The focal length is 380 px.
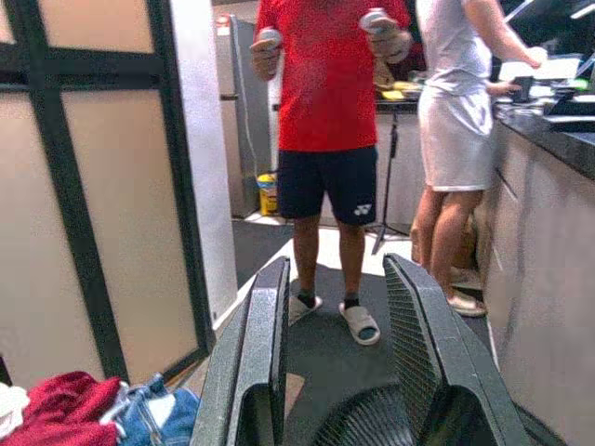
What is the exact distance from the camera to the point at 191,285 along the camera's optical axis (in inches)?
48.71

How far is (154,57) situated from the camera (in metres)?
0.998

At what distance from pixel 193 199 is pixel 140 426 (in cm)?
85.6

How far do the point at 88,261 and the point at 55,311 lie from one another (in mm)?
130

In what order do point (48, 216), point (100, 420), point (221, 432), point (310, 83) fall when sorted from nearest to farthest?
point (221, 432)
point (100, 420)
point (48, 216)
point (310, 83)

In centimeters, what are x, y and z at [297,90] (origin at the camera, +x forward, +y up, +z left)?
(118.0, 41.1, -0.7)

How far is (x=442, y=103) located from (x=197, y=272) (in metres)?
1.054

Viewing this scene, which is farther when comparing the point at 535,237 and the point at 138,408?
the point at 535,237

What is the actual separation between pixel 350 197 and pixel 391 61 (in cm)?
43.3

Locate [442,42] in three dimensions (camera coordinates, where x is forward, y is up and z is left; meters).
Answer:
(1.338, 0.643, -0.525)

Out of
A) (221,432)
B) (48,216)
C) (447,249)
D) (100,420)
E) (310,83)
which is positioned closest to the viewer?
(221,432)

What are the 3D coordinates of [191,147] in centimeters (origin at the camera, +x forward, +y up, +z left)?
(113.9, 22.4, 31.7)

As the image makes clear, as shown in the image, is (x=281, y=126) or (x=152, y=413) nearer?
(x=152, y=413)

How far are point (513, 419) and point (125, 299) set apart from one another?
3.553ft

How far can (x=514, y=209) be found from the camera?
1.161 meters

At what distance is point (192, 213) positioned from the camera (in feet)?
3.861

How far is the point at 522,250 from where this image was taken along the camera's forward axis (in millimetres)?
1044

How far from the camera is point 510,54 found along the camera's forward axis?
1.243m

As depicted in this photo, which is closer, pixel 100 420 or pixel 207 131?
pixel 100 420

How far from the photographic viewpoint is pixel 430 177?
4.946 feet

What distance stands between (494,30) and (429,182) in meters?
0.573

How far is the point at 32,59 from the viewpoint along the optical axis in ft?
2.458

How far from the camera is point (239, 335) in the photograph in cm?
7.8
